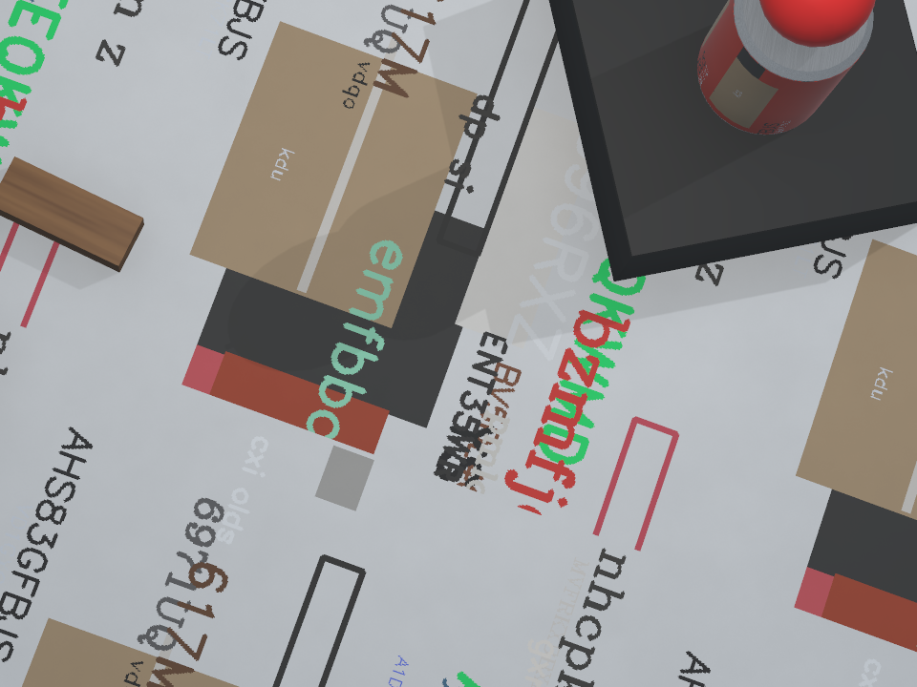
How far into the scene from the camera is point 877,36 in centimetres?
142.2

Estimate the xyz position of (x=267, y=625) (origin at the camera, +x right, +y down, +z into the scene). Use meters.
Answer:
(-0.105, 0.156, 1.389)

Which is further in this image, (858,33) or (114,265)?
(114,265)

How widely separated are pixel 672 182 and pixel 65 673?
430 mm

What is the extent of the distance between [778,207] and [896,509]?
0.19 metres

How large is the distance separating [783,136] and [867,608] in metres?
0.27

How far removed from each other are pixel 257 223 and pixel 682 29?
0.26 meters

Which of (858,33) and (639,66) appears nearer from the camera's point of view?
(858,33)

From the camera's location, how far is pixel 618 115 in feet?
4.59

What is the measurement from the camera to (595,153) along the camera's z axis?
142.5 centimetres

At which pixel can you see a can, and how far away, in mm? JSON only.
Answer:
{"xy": [769, 70], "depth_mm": 1300}

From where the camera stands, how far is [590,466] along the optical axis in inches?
56.04

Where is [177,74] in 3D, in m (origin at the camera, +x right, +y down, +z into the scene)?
(-0.162, -0.154, 1.444)

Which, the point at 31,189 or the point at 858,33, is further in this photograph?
the point at 31,189

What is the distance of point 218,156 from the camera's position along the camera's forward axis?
4.716ft

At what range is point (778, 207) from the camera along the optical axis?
55.02 inches

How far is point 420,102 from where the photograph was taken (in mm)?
1455

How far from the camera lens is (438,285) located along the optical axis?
1.44 meters
